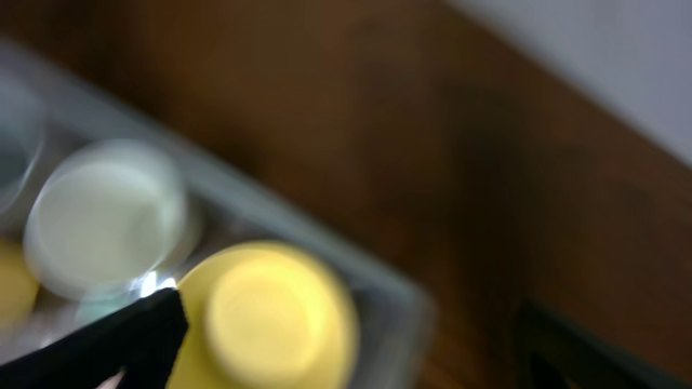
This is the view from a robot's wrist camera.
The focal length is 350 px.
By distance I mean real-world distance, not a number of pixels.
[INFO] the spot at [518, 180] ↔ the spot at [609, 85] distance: 14 cm.
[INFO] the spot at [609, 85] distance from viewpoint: 37 cm.
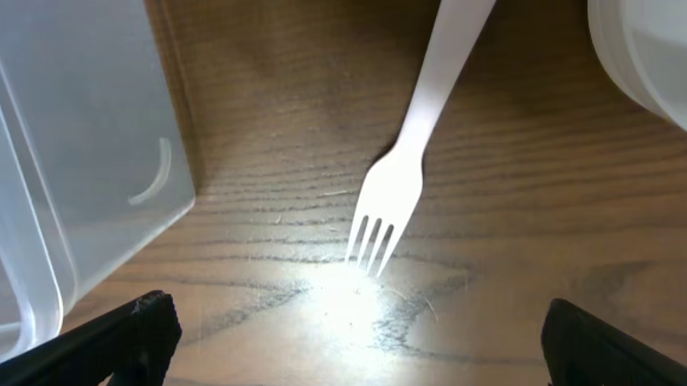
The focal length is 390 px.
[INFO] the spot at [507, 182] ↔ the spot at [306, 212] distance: 9 cm.
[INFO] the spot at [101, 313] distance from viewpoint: 21 cm.
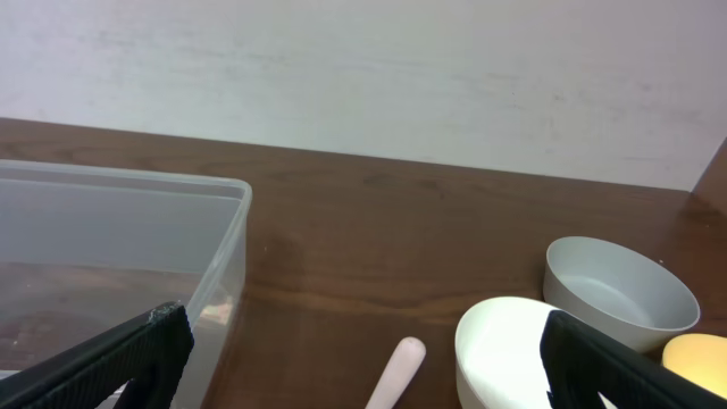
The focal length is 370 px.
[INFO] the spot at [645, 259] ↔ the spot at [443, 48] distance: 36 cm.
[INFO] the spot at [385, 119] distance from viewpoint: 58 cm.
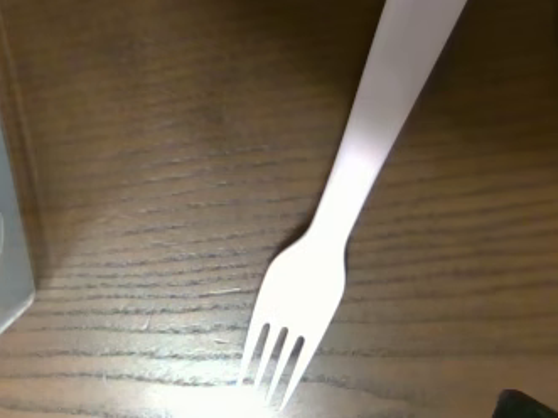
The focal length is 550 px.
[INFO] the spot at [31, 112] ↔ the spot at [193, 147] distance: 6 cm.
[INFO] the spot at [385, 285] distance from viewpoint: 18 cm.
